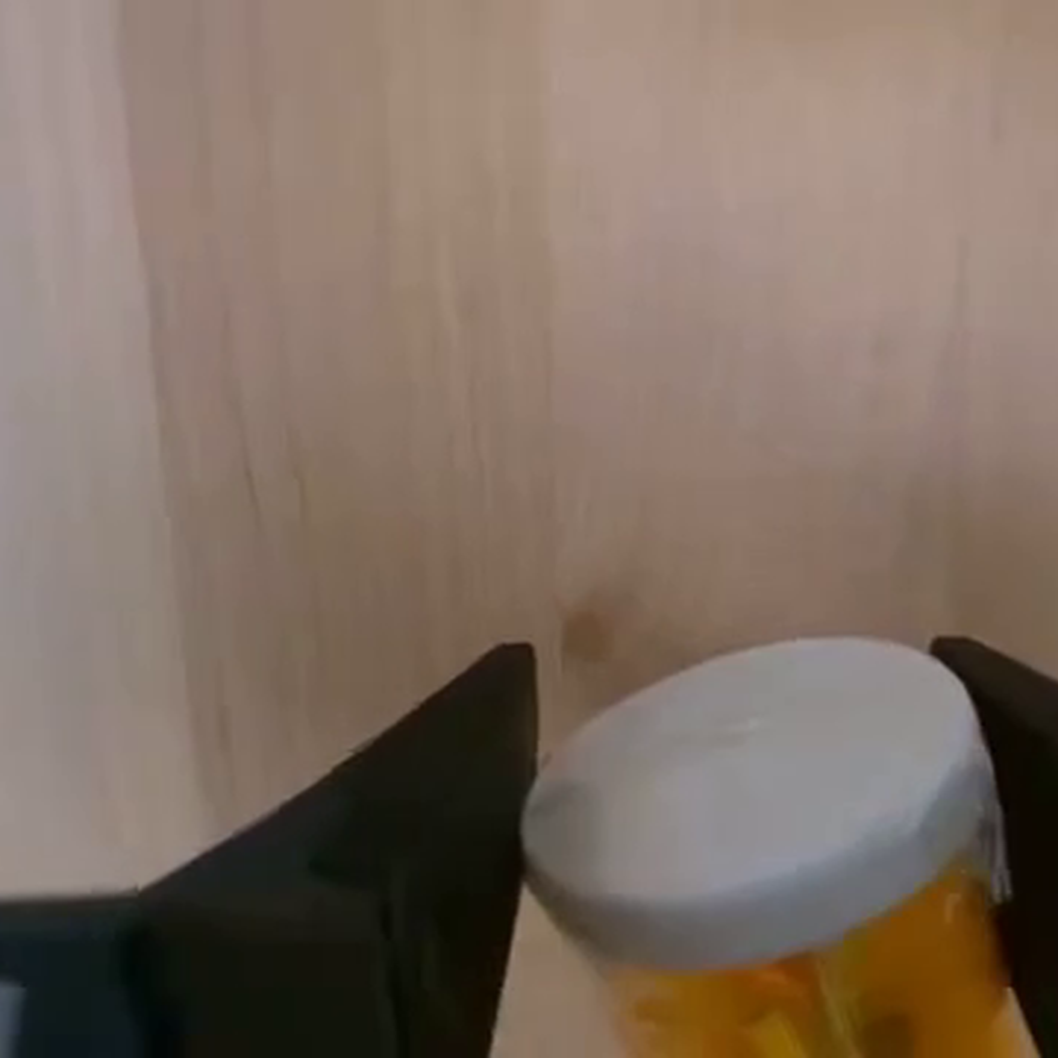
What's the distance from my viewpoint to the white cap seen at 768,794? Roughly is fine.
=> 3 inches
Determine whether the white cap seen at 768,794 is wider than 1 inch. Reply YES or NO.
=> YES
